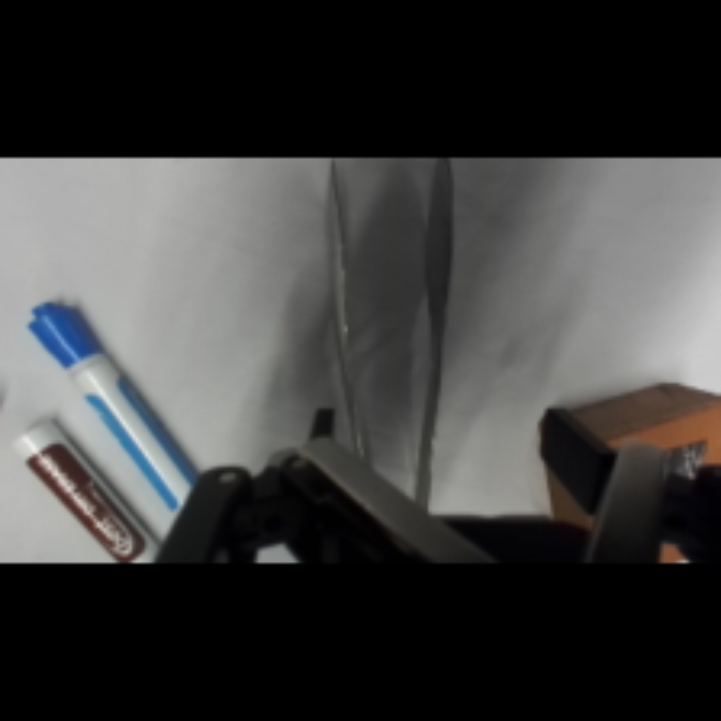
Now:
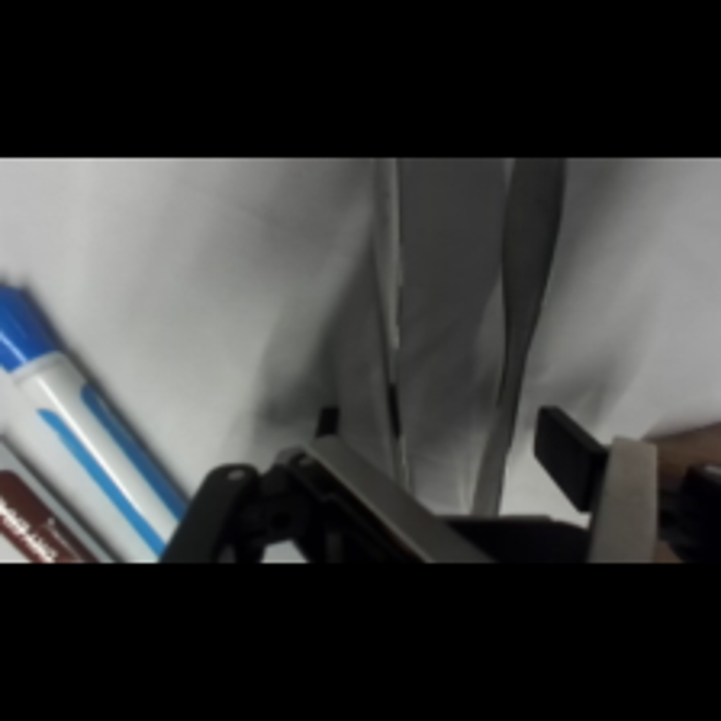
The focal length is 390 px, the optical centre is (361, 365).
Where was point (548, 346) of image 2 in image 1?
[466, 343]
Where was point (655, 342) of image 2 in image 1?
[547, 339]
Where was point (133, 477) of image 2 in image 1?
[155, 447]
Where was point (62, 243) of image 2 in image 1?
[105, 274]
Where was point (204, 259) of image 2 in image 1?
[207, 284]
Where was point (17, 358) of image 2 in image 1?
[72, 358]
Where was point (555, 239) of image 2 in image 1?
[464, 265]
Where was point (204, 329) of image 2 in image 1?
[207, 336]
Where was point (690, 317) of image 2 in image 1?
[571, 320]
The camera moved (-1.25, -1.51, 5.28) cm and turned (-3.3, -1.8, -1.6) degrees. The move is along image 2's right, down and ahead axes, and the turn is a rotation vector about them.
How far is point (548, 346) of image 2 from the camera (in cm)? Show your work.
In image 1: (466, 343)
Lens distortion: small
Corrected for the turn = (466, 343) rotated by (3.3, 1.8, 1.6) degrees = (481, 323)
Disparity in x = 481 - 548 = -67 px
Pixels from centre = 481 - 361 = 120 px
Depth = (focal length × move right - pixels from centre × move ahead) / disparity = (390 × (-1.25) - 120 × 5.28) / (-67) = (-487.5 - 633.6) / (-67) = -1121.1 / (-67) = 16.7 cm
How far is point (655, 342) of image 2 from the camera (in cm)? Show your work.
In image 1: (547, 339)
Lens distortion: small
Corrected for the turn = (547, 339) rotated by (3.3, 1.8, 1.6) degrees = (564, 321)
Disparity in x = 564 - 655 = -91 px
Pixels from centre = 564 - 361 = 203 px
Depth = (focal length × move right - pixels from centre × move ahead) / disparity = (390 × (-1.25) - 203 × 5.28) / (-91) = (-487.5 - 1071.84) / (-91) = -1559.34 / (-91) = 17.1 cm
